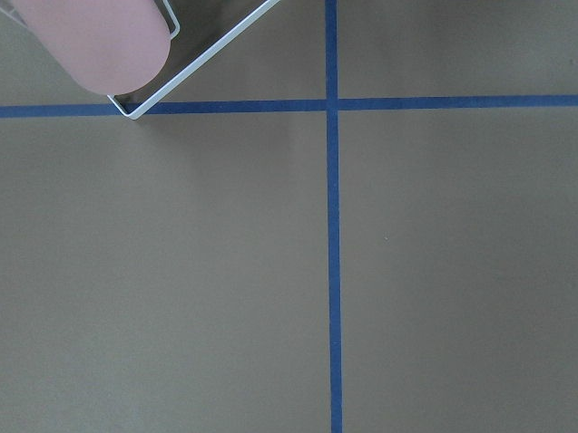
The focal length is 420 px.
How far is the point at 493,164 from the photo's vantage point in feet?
1.183

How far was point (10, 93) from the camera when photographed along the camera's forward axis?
358mm

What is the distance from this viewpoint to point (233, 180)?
361mm

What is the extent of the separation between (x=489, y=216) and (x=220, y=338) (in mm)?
255

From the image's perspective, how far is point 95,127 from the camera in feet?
1.179

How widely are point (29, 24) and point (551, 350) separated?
1.502ft

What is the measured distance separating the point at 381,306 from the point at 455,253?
0.259ft

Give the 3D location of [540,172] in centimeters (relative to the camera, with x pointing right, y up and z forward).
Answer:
(21.5, 3.8, 36.1)

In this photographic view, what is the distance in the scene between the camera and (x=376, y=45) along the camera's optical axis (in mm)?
357

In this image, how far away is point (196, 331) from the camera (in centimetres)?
36.6

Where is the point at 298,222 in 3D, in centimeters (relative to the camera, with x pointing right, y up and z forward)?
(0.8, -0.5, 36.2)

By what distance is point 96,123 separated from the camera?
1.179 ft

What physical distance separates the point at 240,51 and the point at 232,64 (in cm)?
1.3

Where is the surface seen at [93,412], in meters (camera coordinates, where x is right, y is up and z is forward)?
(-0.172, -0.172, 0.368)

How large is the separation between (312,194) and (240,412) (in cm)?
20.1

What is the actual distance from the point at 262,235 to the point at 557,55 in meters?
0.294

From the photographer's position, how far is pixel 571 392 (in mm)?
368

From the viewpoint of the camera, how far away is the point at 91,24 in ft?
0.796
